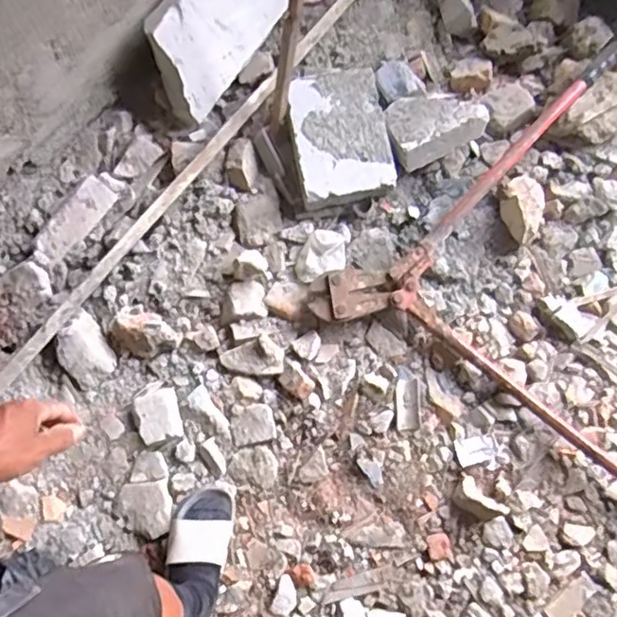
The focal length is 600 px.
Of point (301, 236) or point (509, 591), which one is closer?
point (509, 591)

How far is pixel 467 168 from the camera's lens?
130.0 cm

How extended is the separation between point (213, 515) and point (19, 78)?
0.852 m

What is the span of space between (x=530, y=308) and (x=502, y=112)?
0.430 m

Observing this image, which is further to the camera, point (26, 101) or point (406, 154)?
point (406, 154)

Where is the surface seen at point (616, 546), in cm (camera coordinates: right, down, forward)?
(58.6, 45.3, 114.7)

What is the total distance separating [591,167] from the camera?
4.217 feet

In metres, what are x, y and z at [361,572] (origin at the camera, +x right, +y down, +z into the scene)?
(0.098, 0.485, 1.105)

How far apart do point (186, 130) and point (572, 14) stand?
3.062 ft

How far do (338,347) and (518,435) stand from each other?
392mm

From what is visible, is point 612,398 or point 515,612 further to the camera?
point 612,398

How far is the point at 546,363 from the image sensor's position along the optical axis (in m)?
1.216

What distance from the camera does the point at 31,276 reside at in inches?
47.74

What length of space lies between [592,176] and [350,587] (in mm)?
968

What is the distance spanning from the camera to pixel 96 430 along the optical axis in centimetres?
116.9

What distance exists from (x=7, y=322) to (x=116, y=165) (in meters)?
0.395

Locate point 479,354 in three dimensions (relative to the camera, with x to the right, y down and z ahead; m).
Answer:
(0.338, 0.091, 1.191)

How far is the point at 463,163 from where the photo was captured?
4.265 ft

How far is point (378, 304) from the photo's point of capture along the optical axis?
1197mm

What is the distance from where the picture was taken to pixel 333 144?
1253 mm

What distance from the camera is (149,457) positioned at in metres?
1.141
